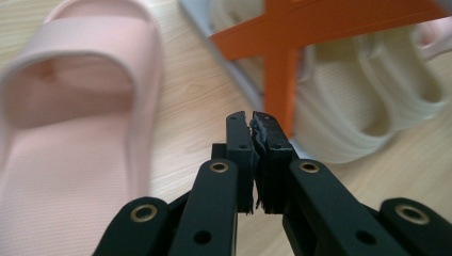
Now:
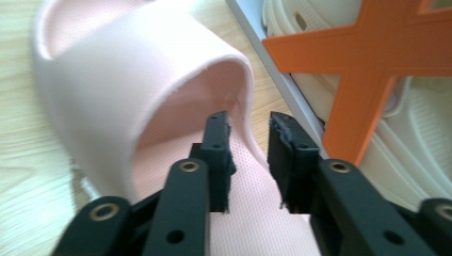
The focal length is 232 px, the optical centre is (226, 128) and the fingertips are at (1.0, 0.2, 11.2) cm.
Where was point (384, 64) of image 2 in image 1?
[285, 40]
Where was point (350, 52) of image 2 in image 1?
[265, 35]
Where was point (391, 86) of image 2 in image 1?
[296, 57]
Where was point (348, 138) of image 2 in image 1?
[278, 103]
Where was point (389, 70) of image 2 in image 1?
[289, 44]
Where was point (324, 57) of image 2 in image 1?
[251, 42]
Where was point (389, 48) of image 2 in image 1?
[286, 28]
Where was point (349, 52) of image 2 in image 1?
[264, 35]
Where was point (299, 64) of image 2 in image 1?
[237, 51]
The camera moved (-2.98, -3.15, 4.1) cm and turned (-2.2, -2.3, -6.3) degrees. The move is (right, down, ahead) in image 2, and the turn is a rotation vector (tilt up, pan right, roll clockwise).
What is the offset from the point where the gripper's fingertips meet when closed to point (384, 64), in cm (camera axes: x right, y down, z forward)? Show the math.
Match in image 1: (285, 40)
Lens distortion: small
Without the rotation = (285, 40) rotated by (2.2, 2.3, 6.3) degrees = (306, 36)
Shift in x = 306 − 384 = -78 px
Pixels from centre = 306 − 226 = 80 px
Depth = (focal length × move right − pixels from centre × move ahead) ÷ shift = (232 × (-2.98) − 80 × 4.1) ÷ (-78) = (-691.36 − 328) ÷ (-78) = -1019.36 ÷ (-78) = 13.1 cm
Right of the camera = (x − centre x) × depth ÷ focal length = (384 − 226) × 13.1 ÷ 232 = 8.9 cm
Down from the camera = (y − centre y) × depth ÷ focal length = (64 − 128) × 13.1 ÷ 232 = -3.6 cm
From the fingertips = (right, down, depth) − fingertips = (8.9, -3.6, 13.1) − (1.0, 0.2, 11.2) = (7.9, -3.8, 1.9) cm
Between the fingers? no
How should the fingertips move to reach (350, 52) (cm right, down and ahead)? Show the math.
Match in image 1: (265, 35)
Lens distortion: small
Without the rotation = (265, 35) rotated by (2.2, 2.3, 6.3) degrees = (286, 29)
Shift in x = 286 − 350 = -64 px
Pixels from centre = 286 − 226 = 60 px
Depth = (focal length × move right − pixels from centre × move ahead) ÷ shift = (232 × (-2.98) − 60 × 4.1) ÷ (-64) = (-691.36 − 246) ÷ (-64) = -937.36 ÷ (-64) = 14.6 cm
Right of the camera = (x − centre x) × depth ÷ focal length = (350 − 226) × 14.6 ÷ 232 = 7.8 cm
Down from the camera = (y − centre y) × depth ÷ focal length = (52 − 128) × 14.6 ÷ 232 = -4.8 cm
From the fingertips = (right, down, depth) − fingertips = (7.8, -4.8, 14.6) − (1.0, 0.2, 11.2) = (6.8, -5.0, 3.4) cm
Between the fingers? no
